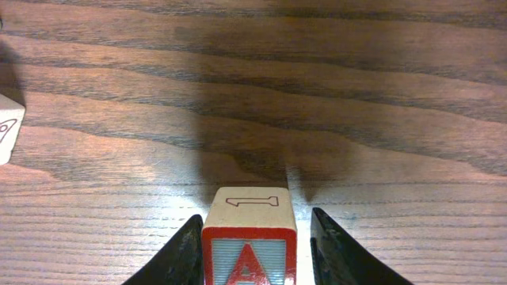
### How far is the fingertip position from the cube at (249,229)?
Looks like 1.8 centimetres.

